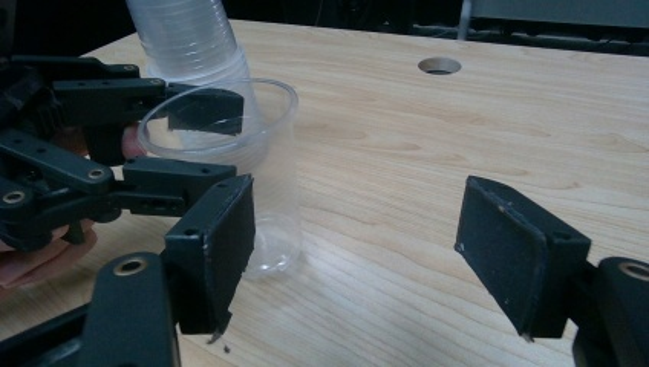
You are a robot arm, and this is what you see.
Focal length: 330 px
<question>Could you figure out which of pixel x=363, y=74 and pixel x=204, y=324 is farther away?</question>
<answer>pixel x=363, y=74</answer>
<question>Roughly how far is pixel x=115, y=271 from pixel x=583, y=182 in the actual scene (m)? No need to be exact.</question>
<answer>0.29 meters</answer>
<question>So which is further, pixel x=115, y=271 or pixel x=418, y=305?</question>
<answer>pixel x=418, y=305</answer>
